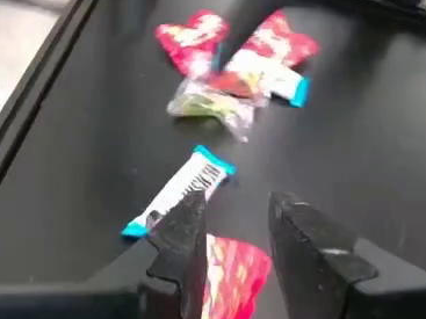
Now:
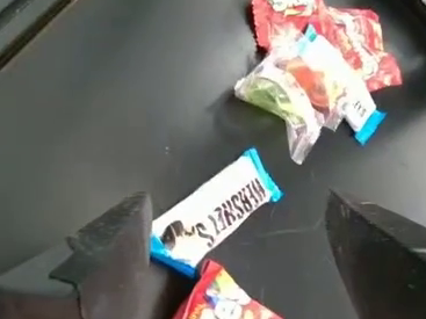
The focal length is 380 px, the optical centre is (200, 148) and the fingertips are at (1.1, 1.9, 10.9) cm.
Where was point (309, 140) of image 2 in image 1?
[246, 123]
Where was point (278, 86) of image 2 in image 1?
[199, 96]
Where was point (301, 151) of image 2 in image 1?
[242, 132]
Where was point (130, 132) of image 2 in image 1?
[105, 169]
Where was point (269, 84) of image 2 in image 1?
[191, 97]
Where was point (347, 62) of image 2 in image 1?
[260, 54]
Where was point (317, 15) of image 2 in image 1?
[223, 34]
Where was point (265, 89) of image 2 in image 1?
[189, 102]
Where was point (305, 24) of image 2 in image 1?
[214, 44]
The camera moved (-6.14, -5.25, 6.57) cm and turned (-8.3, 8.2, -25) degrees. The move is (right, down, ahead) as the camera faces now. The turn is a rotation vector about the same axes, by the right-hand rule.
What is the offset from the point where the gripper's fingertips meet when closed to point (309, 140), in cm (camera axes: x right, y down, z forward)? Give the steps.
In image 1: (246, 123)
Lens distortion: small
With the camera's turn undone = (246, 123) rotated by (8.3, -8.2, 25) degrees = (212, 79)
Shift in x = 212 - 309 = -97 px
Pixels from centre = 212 - 200 = 12 px
Depth = (focal length × move right - pixels from centre × move ahead) / shift = (380 × (-6.14) - 12 × 6.57) / (-97) = (-2333.2 - 78.84) / (-97) = -2412.04 / (-97) = 24.9 cm
Right of the camera = (x - centre x) × depth / focal length = (309 - 200) × 24.9 / 380 = 7.1 cm
Down from the camera = (y - centre y) × depth / focal length = (140 - 148) × 24.9 / 380 = -0.5 cm
Offset = (right, down, depth) - fingertips = (7.1, -0.5, 24.9) - (1.1, 1.9, 10.9) = (6.0, -2.4, 14.0) cm
If I closed now, would that point be between the fingertips? no
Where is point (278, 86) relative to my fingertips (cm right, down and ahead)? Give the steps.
In image 1: (199, 96)
Lens distortion: small
With the camera's turn undone = (199, 96) rotated by (8.3, -8.2, 25) degrees = (180, 32)
Shift in x = 180 - 278 = -98 px
Pixels from centre = 180 - 200 = -20 px
Depth = (focal length × move right - pixels from centre × move ahead) / shift = (380 × (-6.14) - (-20) × 6.57) / (-98) = (-2333.2 - (-131.4)) / (-98) = -2201.8 / (-98) = 22.5 cm
Right of the camera = (x - centre x) × depth / focal length = (278 - 200) × 22.5 / 380 = 4.6 cm
Down from the camera = (y - centre y) × depth / focal length = (86 - 148) × 22.5 / 380 = -3.7 cm
Offset = (right, down, depth) - fingertips = (4.6, -3.7, 22.5) - (1.1, 1.9, 10.9) = (3.5, -5.6, 11.6) cm
If I closed now, would that point be between the fingertips? no
